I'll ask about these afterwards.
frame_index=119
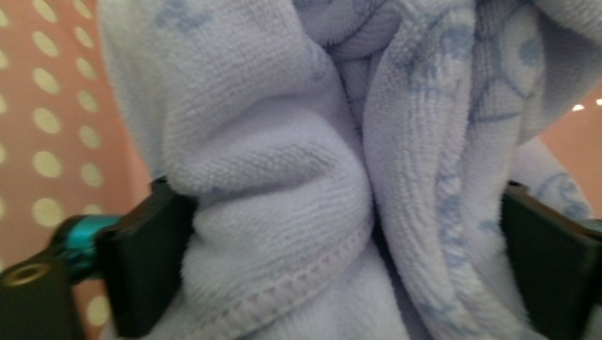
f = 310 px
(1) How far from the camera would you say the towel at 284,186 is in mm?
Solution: 69 millimeters.
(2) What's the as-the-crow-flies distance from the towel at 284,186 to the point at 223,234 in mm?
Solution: 17 millimeters.
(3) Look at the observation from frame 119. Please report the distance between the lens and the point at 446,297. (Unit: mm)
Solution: 71 millimeters.
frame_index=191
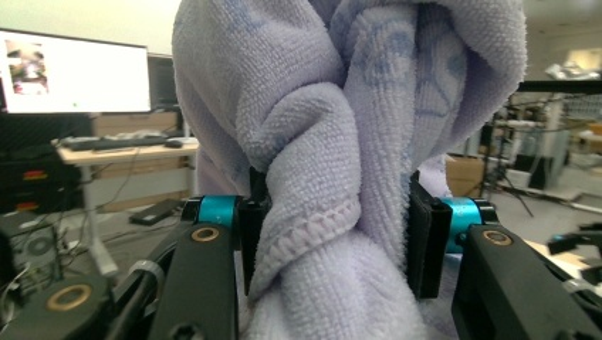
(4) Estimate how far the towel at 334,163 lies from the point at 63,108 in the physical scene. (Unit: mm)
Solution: 1857 millimeters.
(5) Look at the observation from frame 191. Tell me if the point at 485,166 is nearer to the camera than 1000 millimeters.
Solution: No.
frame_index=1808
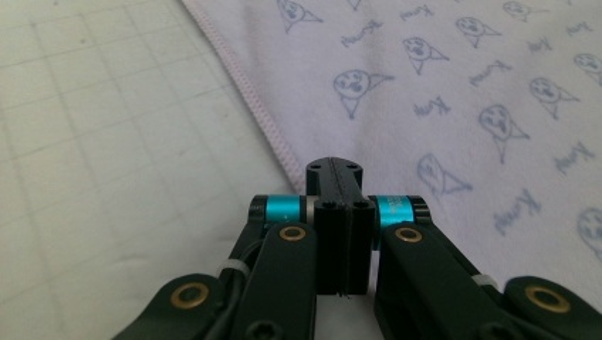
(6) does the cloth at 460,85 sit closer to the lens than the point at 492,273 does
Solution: No.
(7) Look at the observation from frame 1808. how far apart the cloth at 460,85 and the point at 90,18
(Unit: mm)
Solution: 192 millimeters.
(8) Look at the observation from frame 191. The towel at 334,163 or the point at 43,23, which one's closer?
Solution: The towel at 334,163.
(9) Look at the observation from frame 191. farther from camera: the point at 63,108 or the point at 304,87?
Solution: The point at 63,108.
